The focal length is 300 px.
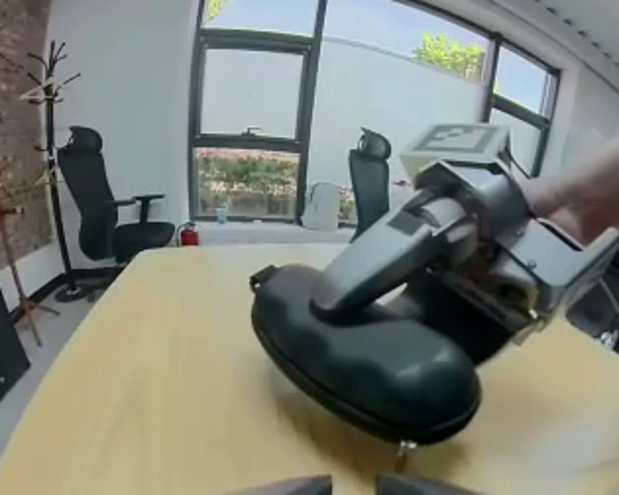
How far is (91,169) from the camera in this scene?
1686 millimetres

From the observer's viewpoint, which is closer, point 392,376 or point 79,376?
point 392,376

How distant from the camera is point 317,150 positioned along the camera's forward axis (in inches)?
96.43

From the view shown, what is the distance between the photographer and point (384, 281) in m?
0.15

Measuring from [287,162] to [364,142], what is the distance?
972mm

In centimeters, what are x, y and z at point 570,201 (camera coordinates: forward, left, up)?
(14.8, -16.1, 3.9)

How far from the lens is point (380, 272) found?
14.7cm

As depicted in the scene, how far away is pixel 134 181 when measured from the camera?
83.56 inches

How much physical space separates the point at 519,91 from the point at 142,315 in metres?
3.43

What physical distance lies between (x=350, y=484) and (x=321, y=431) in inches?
1.54

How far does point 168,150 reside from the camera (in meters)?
2.13

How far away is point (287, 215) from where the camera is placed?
2.62 m

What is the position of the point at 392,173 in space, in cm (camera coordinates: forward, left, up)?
(251.0, -69.0, 65.0)

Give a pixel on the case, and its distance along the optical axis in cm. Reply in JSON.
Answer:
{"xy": [370, 360], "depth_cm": 12.4}

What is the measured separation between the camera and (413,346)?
4.76 inches

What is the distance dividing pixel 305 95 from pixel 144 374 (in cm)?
251.0

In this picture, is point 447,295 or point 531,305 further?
point 447,295

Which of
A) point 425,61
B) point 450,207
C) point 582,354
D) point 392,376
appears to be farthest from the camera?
point 425,61
